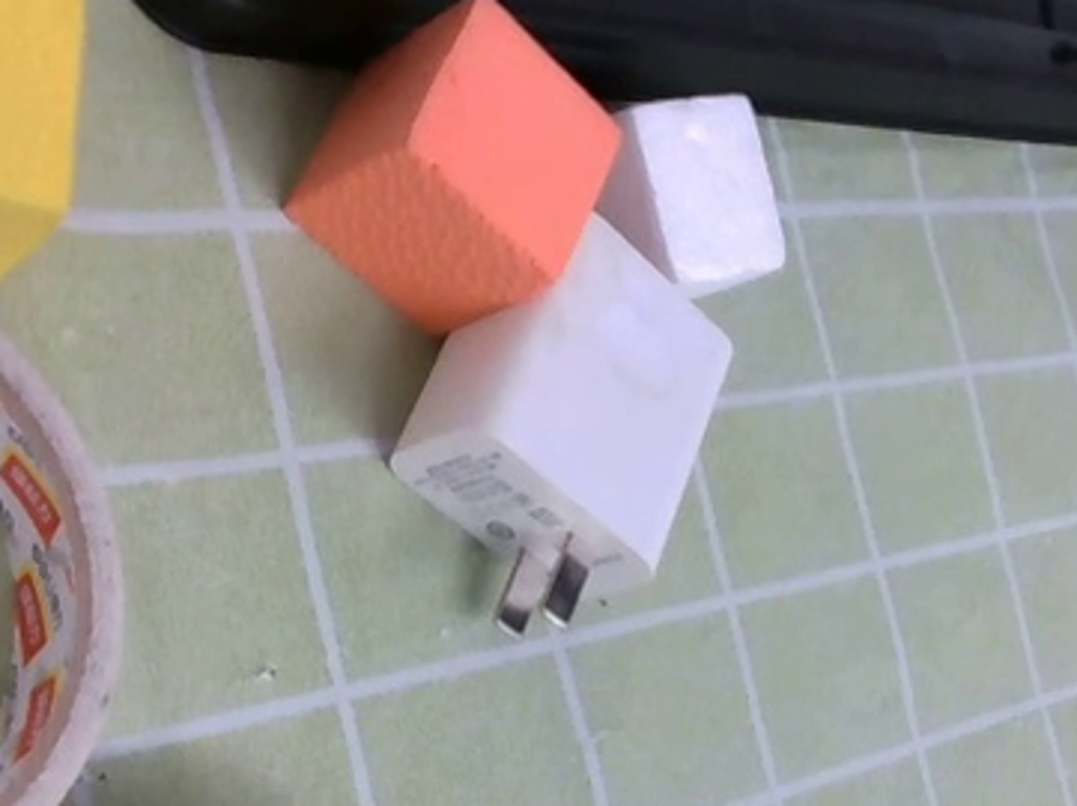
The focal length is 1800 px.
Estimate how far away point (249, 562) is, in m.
0.29
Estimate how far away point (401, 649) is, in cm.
30.4
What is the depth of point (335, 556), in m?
0.30
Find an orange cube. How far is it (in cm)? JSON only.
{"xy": [454, 174], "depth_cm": 28.6}
